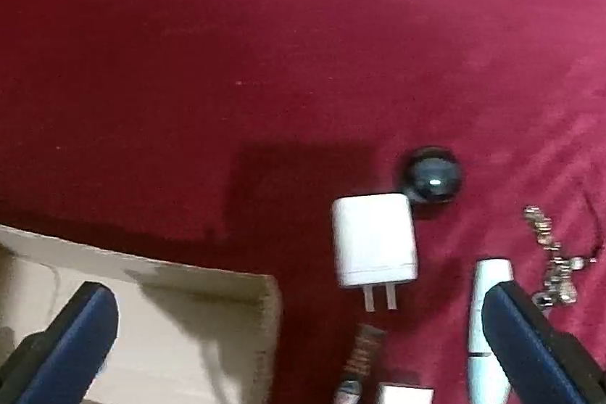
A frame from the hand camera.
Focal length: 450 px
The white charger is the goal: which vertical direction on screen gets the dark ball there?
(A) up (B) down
B
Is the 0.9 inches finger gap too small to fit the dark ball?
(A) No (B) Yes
B
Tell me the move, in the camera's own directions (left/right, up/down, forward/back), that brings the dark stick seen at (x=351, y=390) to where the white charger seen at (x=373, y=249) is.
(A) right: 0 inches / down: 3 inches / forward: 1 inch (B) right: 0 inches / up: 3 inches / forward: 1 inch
B
